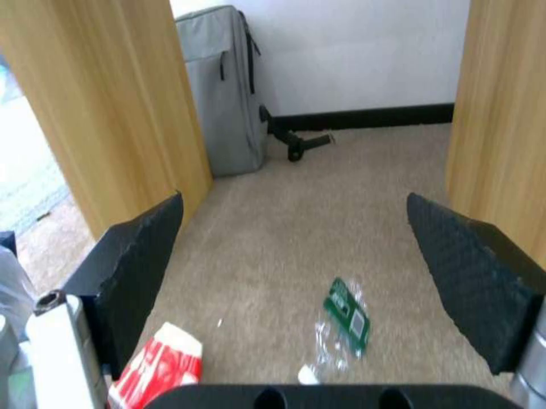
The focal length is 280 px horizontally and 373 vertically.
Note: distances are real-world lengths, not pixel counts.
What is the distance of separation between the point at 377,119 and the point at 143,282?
3.072 feet

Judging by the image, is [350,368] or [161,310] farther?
[161,310]

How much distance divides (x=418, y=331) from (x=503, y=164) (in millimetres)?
224

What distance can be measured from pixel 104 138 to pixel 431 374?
24.75 inches

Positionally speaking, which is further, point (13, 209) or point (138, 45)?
point (13, 209)

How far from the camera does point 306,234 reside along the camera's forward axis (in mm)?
647

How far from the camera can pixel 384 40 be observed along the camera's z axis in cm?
82.2

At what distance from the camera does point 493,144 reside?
1.377 ft

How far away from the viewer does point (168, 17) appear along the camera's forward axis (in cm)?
68.1

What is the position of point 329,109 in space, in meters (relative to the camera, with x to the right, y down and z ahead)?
(0.188, -0.243, 0.952)

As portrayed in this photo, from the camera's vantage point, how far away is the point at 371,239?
0.597 metres

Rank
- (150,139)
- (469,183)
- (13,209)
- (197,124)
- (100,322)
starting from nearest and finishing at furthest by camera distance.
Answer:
(100,322)
(469,183)
(150,139)
(197,124)
(13,209)

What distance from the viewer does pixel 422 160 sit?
0.756 metres

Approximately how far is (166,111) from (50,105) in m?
0.270

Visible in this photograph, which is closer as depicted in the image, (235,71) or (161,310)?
(161,310)

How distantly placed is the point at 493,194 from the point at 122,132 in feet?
2.174

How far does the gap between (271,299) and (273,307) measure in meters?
0.016

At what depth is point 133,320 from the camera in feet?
0.276

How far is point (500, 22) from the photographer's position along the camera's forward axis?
1.325ft

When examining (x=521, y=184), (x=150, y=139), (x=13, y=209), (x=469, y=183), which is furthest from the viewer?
(x=13, y=209)

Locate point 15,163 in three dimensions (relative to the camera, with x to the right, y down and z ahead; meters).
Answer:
(-1.280, -0.148, 1.358)

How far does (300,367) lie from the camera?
0.442 m

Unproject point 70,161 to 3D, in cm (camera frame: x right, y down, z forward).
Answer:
(-34.5, -5.4, 46.5)
